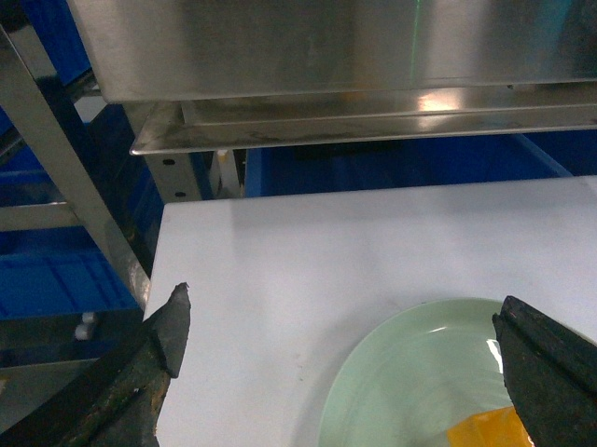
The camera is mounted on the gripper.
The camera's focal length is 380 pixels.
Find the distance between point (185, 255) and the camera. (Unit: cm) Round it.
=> Point (185, 255) lies at roughly 28cm from the camera.
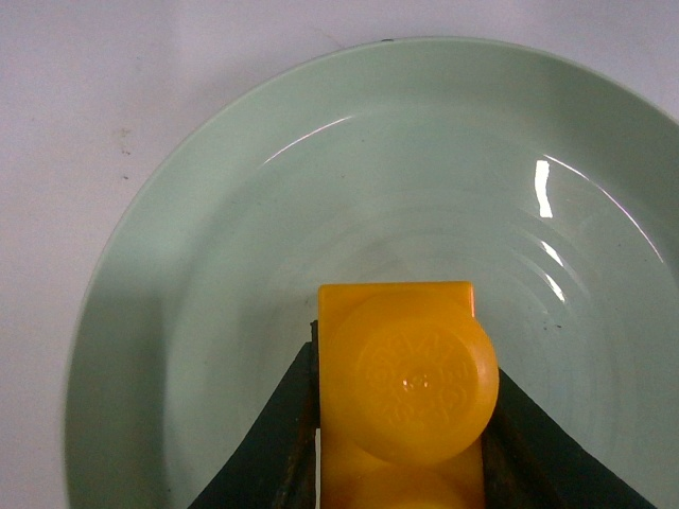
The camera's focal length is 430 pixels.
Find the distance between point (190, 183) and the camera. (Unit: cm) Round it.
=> Point (190, 183) lies at roughly 11cm from the camera.
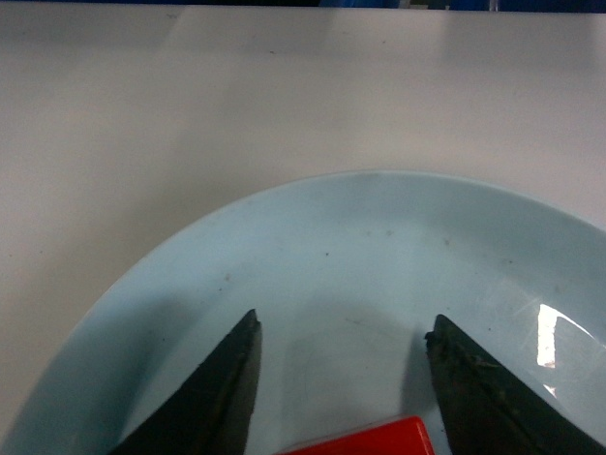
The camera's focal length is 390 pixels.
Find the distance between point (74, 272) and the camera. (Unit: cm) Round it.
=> Point (74, 272) lies at roughly 14cm from the camera.
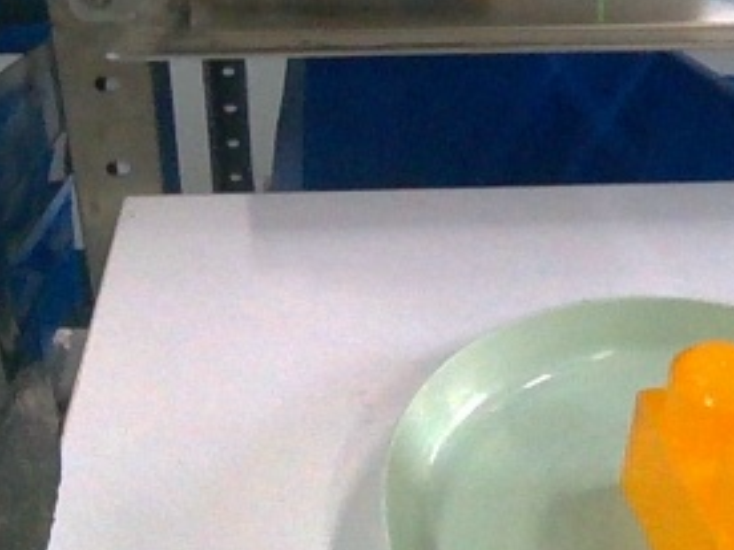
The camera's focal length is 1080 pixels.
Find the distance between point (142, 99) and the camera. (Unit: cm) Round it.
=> Point (142, 99) lies at roughly 54cm from the camera.
